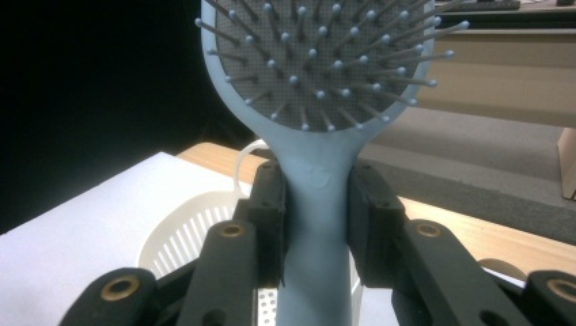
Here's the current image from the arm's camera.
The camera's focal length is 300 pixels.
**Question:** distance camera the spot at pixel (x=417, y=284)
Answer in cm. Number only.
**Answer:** 6.1

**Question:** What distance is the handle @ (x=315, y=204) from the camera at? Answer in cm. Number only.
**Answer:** 9.0

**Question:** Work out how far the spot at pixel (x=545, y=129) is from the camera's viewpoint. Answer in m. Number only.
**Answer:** 1.909

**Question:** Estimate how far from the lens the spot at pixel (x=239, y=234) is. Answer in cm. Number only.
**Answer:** 6.9

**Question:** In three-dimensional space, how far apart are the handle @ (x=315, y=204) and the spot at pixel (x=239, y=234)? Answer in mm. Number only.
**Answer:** 29

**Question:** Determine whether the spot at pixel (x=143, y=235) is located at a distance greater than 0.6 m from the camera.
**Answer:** no

